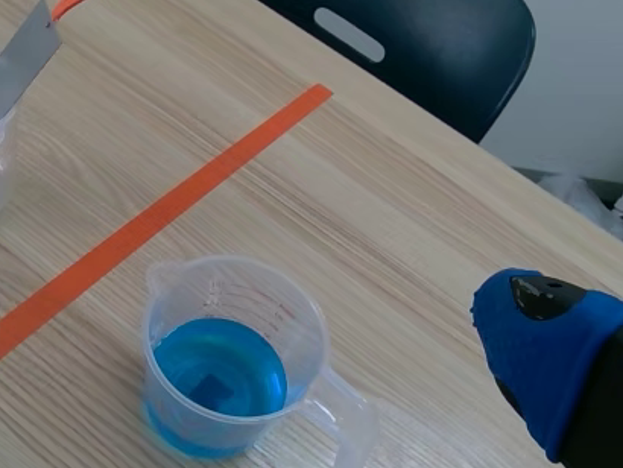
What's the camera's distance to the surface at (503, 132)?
1660 mm.
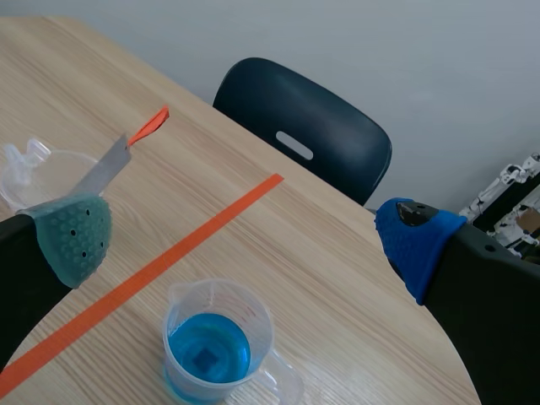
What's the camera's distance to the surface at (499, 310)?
71 mm.
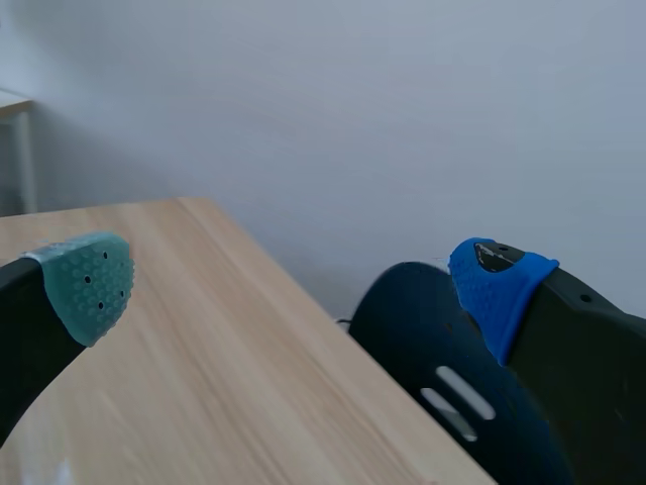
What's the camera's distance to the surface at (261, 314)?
578 mm.
